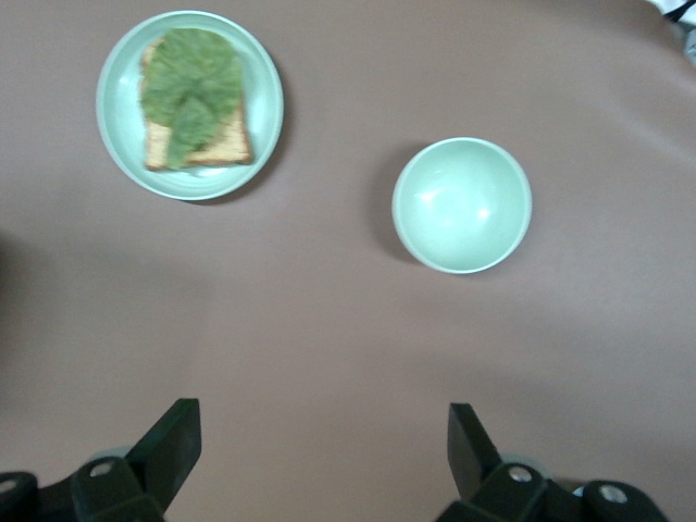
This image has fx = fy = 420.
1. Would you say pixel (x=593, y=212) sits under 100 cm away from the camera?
yep
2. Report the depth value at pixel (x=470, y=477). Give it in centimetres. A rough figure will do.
12 cm
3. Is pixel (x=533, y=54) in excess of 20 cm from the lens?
yep
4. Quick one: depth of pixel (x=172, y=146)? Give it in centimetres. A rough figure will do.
44 cm
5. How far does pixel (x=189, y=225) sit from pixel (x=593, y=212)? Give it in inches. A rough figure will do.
18 in
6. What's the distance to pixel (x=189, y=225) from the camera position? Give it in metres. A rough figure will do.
0.48 m
